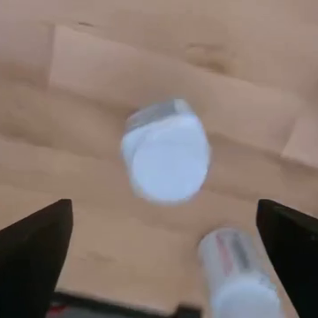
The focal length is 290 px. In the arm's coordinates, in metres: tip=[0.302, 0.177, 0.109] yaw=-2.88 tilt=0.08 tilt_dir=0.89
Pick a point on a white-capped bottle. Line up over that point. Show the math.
White-capped bottle: pixel (165, 159)
Where the gripper would land: (167, 166)
Error right in the picture ≈ -0.001 m
Error up in the picture ≈ 0.003 m
Picture right, in the arm's axes = (cos(yaw), sin(yaw)) = (cos(-2.88), sin(-2.88)) = (-0.966, -0.259)
Picture up, in the arm's axes = (-sin(yaw), cos(yaw)) = (0.259, -0.966)
Move = error right × picture right + error up × picture up = -0.001 × (-0.966, -0.259) + 0.003 × (0.259, -0.966) = (0.002, -0.003) m
Goal = tip + move = (0.302, 0.177) + (0.002, -0.003) = (0.304, 0.174) m
Length of the move = √(0.002² + (-0.003)²) = 0.004 m
Lined up before the move (within 0.02 m)? 0.004 < 0.02, so yes
